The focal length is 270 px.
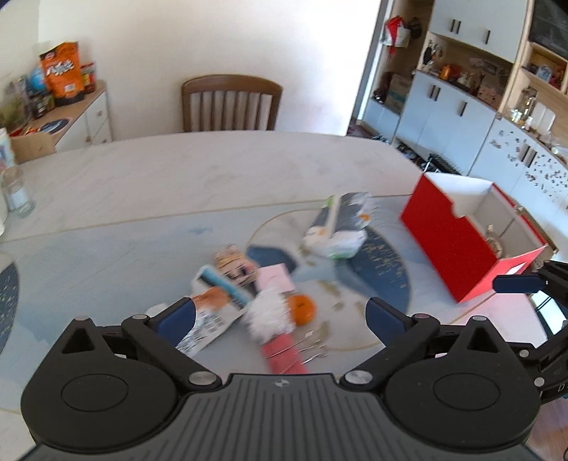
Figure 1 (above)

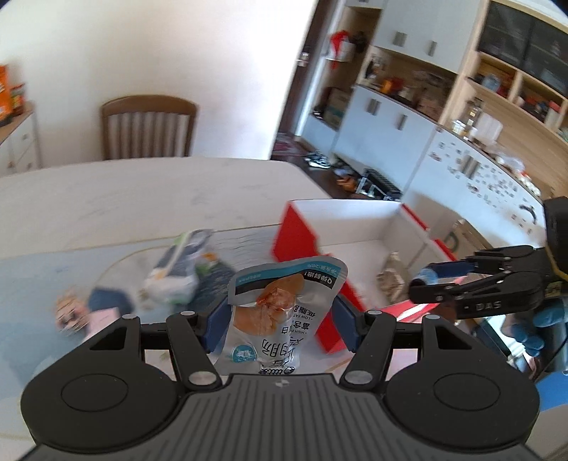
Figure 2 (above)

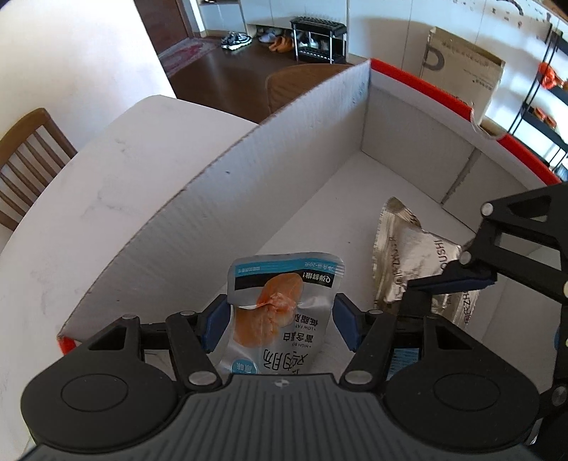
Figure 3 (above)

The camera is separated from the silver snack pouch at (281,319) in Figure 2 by 142mm.
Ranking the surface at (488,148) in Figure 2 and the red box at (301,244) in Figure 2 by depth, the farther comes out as the surface at (488,148) in Figure 2.
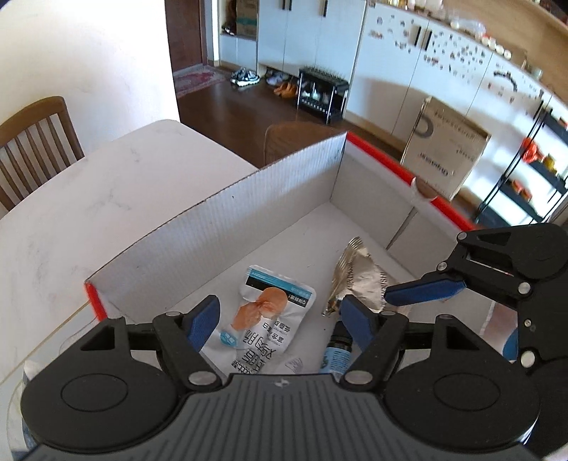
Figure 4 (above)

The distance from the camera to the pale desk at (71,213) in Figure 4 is 309mm.
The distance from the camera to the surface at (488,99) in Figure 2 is 1453mm.
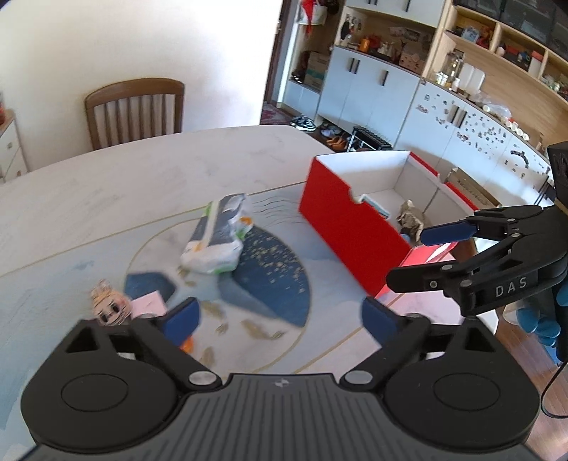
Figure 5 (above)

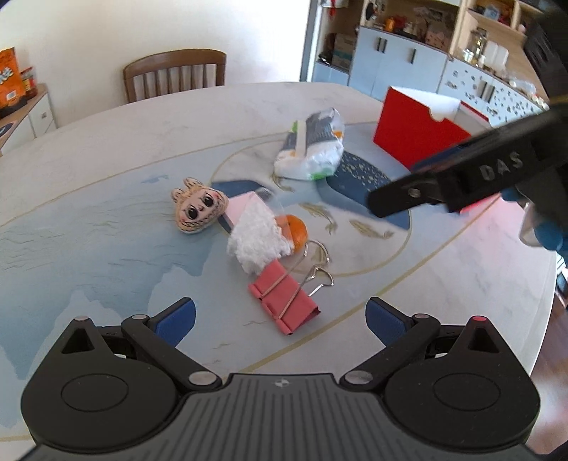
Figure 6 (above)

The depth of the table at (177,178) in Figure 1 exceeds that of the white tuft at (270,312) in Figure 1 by 192mm.
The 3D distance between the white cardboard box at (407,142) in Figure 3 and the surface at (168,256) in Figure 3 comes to 204mm.
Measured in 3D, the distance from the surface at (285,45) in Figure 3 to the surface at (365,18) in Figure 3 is 729mm.
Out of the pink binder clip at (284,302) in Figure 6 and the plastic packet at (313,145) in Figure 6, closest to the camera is the pink binder clip.
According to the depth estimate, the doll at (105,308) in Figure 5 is 242mm from the camera.
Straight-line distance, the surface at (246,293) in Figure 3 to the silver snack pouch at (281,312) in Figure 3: 22mm.
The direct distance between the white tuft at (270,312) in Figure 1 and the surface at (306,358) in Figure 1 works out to 66mm.
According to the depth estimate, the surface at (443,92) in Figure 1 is 1819mm from the camera.
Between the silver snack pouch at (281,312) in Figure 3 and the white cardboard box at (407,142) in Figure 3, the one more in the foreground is the silver snack pouch.
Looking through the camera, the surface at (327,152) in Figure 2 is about 2860mm away.
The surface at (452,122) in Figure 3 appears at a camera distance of 148mm.
